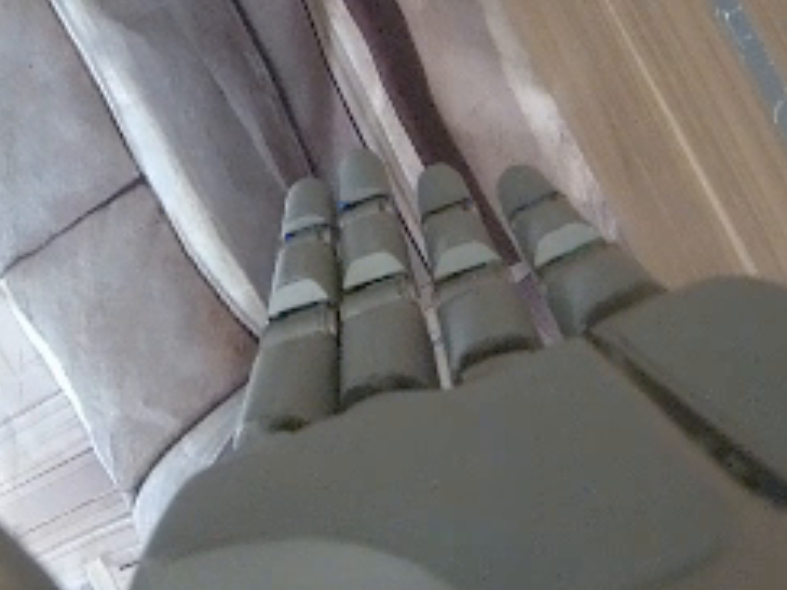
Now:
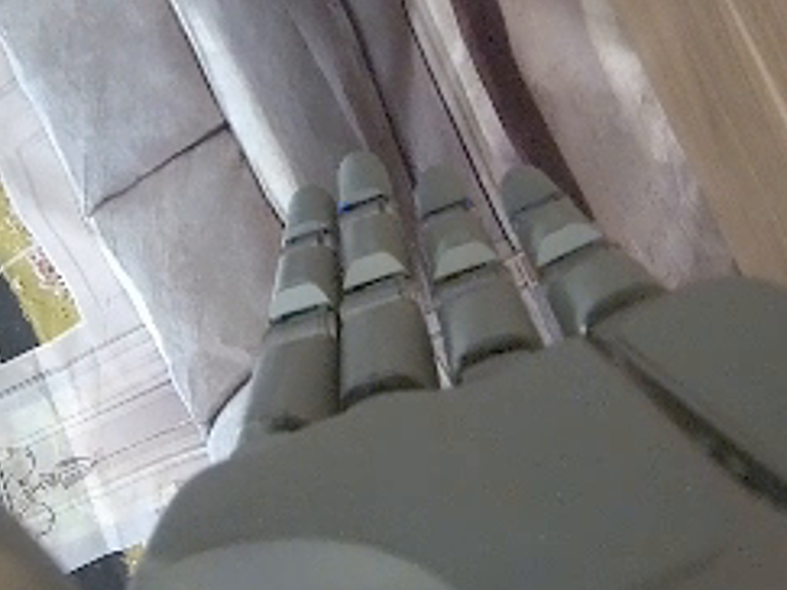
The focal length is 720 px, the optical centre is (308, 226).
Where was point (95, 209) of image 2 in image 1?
[6, 270]
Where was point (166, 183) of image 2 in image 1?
[81, 241]
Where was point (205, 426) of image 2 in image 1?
[130, 494]
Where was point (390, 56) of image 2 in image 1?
[309, 103]
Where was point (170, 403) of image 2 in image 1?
[91, 473]
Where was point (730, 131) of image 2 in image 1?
[642, 172]
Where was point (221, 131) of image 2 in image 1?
[137, 185]
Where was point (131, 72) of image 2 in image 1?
[40, 127]
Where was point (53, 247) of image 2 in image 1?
out of view
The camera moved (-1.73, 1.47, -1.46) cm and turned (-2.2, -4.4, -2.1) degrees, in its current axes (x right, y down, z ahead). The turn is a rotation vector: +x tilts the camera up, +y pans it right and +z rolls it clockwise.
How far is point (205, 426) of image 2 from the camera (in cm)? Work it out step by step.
In image 1: (130, 494)
Lens distortion: small, but non-square pixels can throw off triangulation
Depth by eye ≈ 59.9 cm
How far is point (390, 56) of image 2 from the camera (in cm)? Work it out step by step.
In image 1: (309, 103)
Lens distortion: small, but non-square pixels can throw off triangulation
Depth by eye ≈ 57.3 cm
